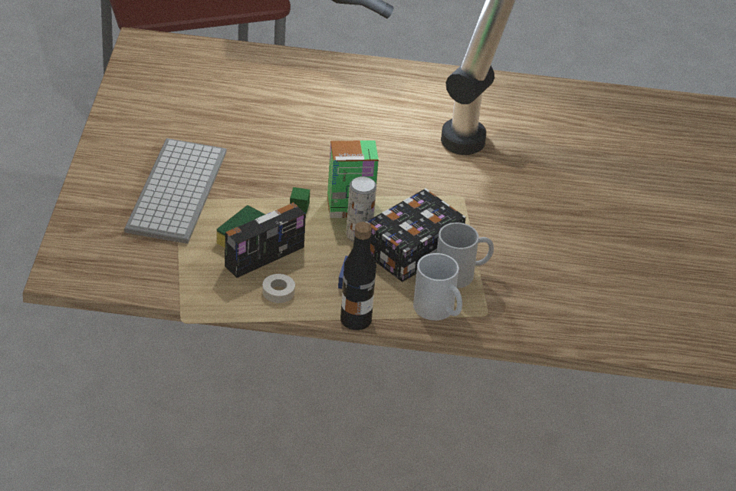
Query: Is pixel (567, 434) nearer the camera than the can at (360, 203), or is it the reverse?
Result: the can at (360, 203)
Query: What's the distance to the cube at (300, 198) from the camera position in feet?
Result: 12.5 feet
Query: How far off is pixel (345, 255) from the cube at (300, 198) in feet?
Result: 0.5 feet
